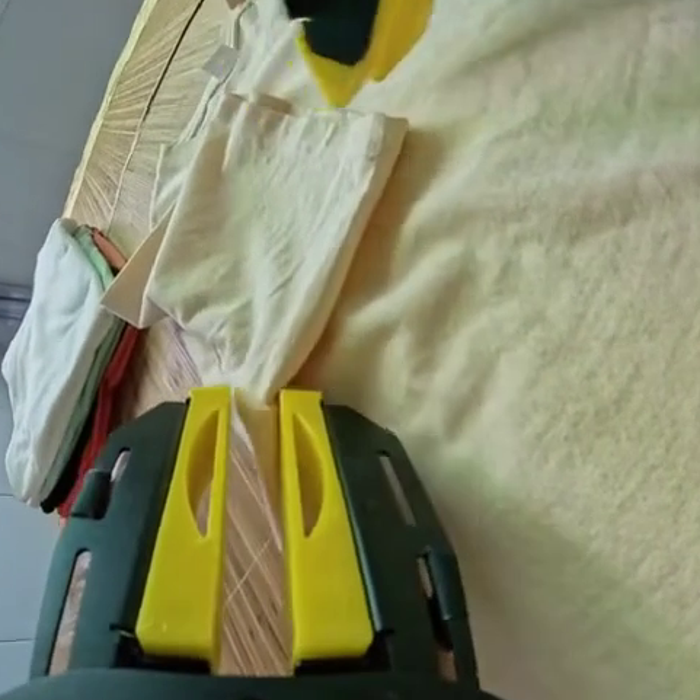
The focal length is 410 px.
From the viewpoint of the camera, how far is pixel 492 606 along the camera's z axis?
13.1cm

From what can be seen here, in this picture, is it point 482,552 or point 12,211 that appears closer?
point 482,552

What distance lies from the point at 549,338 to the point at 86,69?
2.368 metres

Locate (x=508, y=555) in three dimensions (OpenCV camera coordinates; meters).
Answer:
(0.060, 0.070, 0.133)

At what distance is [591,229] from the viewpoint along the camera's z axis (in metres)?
0.135

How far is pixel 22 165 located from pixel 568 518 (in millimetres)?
2413

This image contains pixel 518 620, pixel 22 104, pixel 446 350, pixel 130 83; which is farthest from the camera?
pixel 22 104

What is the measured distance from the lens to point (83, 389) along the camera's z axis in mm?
434

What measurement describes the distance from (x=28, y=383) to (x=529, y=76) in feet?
2.318

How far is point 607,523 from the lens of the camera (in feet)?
0.374

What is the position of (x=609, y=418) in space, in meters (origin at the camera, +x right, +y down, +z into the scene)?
(0.086, 0.019, 0.122)

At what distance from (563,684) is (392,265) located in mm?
189

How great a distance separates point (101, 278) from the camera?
0.466m

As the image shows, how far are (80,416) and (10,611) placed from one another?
996mm

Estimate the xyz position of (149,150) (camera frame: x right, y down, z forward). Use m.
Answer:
(-0.289, -0.317, 0.544)

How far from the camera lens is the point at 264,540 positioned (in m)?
0.220

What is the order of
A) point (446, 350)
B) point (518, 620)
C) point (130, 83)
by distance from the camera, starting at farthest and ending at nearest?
point (130, 83), point (446, 350), point (518, 620)

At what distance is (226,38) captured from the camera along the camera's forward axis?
39.5 centimetres

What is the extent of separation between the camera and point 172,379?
344 mm

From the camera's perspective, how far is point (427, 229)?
0.182m

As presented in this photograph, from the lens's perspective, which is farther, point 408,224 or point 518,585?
point 408,224

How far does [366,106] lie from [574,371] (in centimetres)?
19.2

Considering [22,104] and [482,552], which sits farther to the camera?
[22,104]
